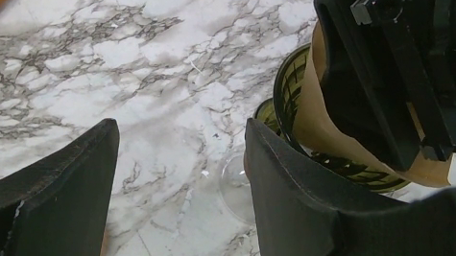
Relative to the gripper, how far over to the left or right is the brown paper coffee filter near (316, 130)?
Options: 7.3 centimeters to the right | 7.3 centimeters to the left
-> 7.3 centimeters to the right
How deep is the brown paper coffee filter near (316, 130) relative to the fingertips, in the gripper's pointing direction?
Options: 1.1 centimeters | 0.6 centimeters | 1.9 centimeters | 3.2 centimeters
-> 3.2 centimeters
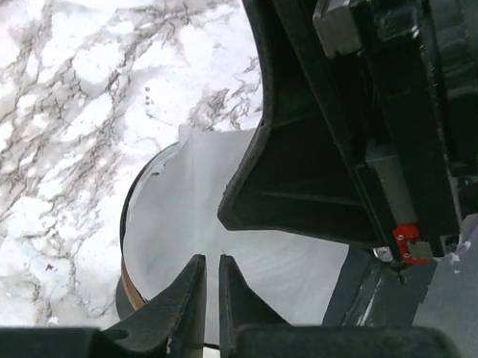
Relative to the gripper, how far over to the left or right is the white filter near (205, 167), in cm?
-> 0.5 centimeters to the left
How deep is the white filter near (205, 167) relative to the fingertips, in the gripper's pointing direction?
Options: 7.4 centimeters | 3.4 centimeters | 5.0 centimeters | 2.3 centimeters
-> 5.0 centimeters
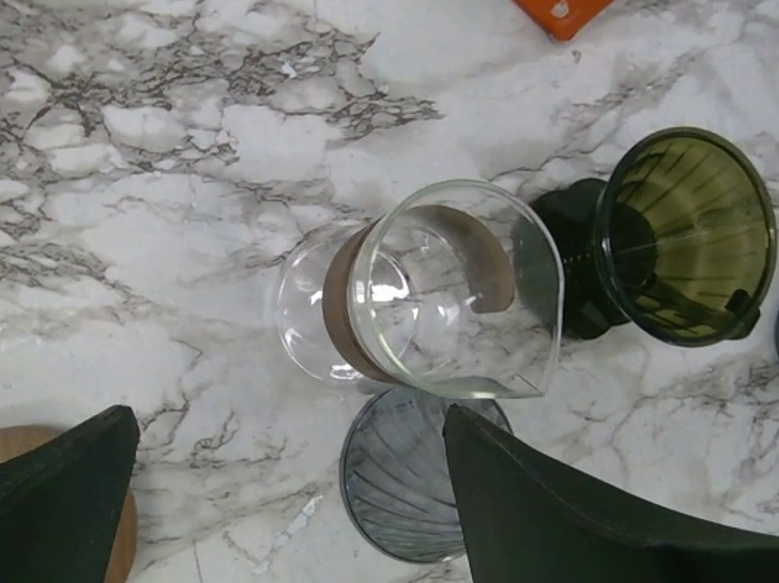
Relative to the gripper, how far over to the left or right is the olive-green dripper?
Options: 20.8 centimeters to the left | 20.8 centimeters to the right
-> 20.8 centimeters to the right
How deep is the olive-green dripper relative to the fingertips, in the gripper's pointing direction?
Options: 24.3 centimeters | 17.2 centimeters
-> 17.2 centimeters
